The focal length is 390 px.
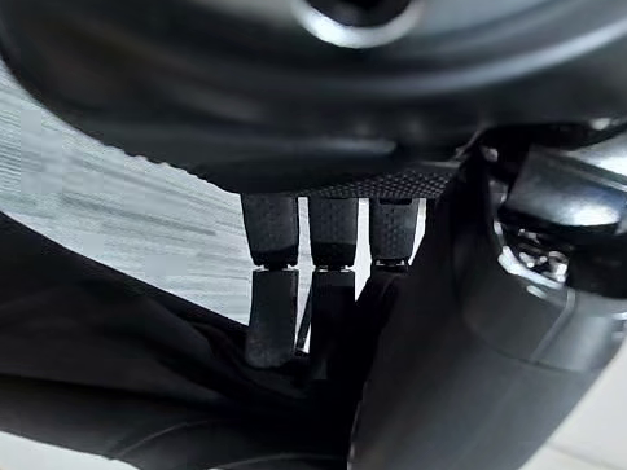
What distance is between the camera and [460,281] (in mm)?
63

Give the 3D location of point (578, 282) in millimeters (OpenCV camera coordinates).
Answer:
(45, 8, 61)

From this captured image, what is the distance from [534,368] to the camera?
2.35 inches

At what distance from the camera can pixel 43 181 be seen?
79.0 cm

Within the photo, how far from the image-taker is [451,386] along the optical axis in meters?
0.067

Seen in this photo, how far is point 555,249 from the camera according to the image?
0.064 m

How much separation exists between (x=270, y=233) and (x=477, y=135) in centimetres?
8.7

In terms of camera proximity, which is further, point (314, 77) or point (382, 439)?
point (382, 439)

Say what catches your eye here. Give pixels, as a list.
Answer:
- black cloth [93, 372]

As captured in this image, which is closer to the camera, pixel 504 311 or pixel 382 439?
pixel 504 311

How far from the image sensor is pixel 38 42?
0.057m

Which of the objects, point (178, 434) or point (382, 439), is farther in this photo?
point (178, 434)

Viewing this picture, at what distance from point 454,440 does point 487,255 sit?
3.9cm

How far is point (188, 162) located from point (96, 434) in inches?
3.87

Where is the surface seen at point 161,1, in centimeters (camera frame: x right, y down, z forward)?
(-1.7, -2.6, 5.0)

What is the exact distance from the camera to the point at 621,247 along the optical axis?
6.2 centimetres

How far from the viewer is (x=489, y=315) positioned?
6.0 cm

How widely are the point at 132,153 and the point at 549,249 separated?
0.073m
